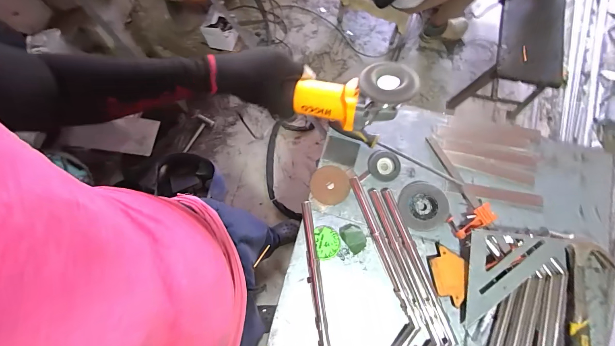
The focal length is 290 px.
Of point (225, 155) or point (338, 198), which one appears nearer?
point (338, 198)

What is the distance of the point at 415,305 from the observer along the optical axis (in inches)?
21.26

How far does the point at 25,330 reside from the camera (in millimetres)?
180

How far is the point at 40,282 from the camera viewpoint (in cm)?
19.5

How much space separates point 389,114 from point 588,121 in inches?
72.55

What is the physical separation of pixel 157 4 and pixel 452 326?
2165 mm

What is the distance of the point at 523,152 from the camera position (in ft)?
2.031

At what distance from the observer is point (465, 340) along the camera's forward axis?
53.5cm

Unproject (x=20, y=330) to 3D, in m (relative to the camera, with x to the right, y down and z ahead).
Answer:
(-0.173, 0.095, 0.178)

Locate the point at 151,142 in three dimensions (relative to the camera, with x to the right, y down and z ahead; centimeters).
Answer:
(-62.1, -12.0, 118.0)

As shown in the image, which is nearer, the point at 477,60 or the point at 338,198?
the point at 338,198

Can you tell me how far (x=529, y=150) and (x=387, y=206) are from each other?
0.334 meters

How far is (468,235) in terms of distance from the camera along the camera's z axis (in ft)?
1.850

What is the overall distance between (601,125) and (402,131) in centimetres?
165.8

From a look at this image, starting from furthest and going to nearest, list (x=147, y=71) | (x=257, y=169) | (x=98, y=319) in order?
(x=257, y=169)
(x=147, y=71)
(x=98, y=319)

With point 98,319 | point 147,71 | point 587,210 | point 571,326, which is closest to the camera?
point 98,319

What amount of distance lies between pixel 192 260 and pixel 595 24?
263.2cm

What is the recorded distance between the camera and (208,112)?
1.642 meters

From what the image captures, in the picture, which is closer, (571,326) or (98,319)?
(98,319)

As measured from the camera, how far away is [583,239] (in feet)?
1.791

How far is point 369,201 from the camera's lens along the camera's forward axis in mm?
603

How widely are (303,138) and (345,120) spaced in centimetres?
111.8

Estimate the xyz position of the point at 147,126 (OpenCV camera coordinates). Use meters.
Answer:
(-0.640, -0.184, 1.187)
